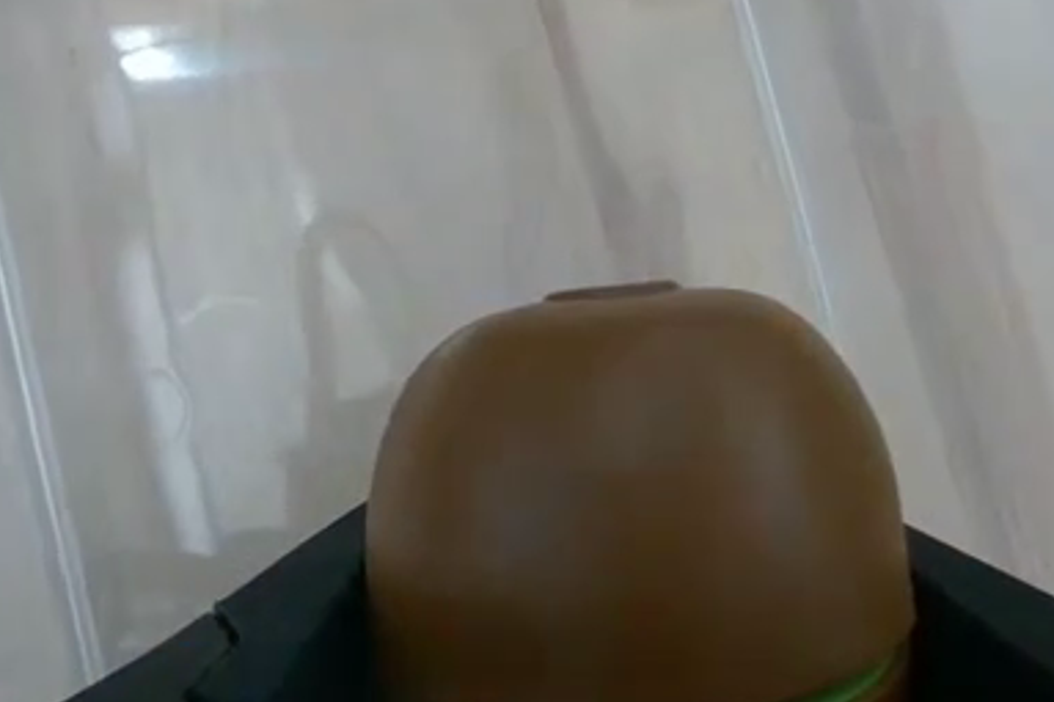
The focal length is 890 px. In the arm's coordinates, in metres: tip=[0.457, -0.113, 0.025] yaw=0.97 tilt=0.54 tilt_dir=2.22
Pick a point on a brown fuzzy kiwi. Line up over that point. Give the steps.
Brown fuzzy kiwi: at (628, 554)
Going straight down, the gripper lands at: (637, 553)
Gap right in the image ≈ -0.013 m
Gap up in the image ≈ 0.001 m
Image right, in the arm's axes = (cos(yaw), sin(yaw)) = (cos(0.97), sin(0.97)) = (0.565, 0.825)
Image up, in the arm's axes = (-sin(yaw), cos(yaw)) = (-0.825, 0.565)
Move = gap right × image right + gap up × image up = -0.013 × (0.565, 0.825) + 0.001 × (-0.825, 0.565) = (-0.008, -0.010) m
New position = tip + move = (0.457, -0.113) + (-0.008, -0.010) = (0.449, -0.123) m
Length of the move = √((-0.008)² + (-0.010)²) = 0.013 m
Lined up to begin with (within 0.02 m)? 0.013 < 0.02, so yes
